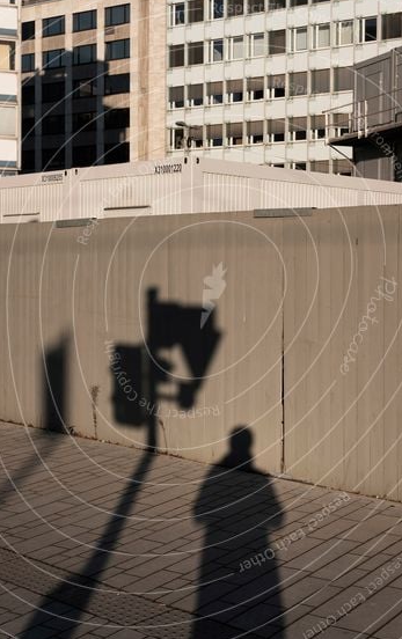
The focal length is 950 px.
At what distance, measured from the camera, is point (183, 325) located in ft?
40.2

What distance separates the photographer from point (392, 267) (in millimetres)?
10043

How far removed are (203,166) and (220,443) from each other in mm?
7767

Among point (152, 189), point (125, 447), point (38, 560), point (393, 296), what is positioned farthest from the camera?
point (152, 189)

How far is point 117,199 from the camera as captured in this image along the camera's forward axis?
62.9 ft

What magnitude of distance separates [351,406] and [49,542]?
3.59m

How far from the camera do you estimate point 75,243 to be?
45.5ft

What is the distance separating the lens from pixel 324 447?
10676mm

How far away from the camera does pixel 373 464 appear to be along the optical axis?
10193 millimetres

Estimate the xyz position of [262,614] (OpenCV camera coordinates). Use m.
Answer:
(0.46, 2.19, 7.05)

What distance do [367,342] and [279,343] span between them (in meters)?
1.25

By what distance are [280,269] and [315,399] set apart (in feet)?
5.29

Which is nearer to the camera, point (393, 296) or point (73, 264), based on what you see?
point (393, 296)

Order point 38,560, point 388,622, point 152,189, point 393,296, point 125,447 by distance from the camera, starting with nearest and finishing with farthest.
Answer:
point 388,622, point 38,560, point 393,296, point 125,447, point 152,189

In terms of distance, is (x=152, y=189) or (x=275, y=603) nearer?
(x=275, y=603)

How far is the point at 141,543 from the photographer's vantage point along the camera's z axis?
8811mm

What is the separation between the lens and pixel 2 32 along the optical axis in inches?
2342

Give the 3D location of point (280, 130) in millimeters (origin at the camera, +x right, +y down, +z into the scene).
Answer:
(6278, -14871, 74737)

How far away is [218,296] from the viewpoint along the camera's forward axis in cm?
1187

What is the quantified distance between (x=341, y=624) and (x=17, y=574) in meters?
2.85

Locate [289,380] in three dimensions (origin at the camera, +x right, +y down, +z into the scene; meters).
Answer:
(1.02, 0.71, 11.04)

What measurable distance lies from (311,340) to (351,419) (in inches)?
40.5

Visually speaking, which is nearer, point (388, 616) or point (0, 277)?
point (388, 616)
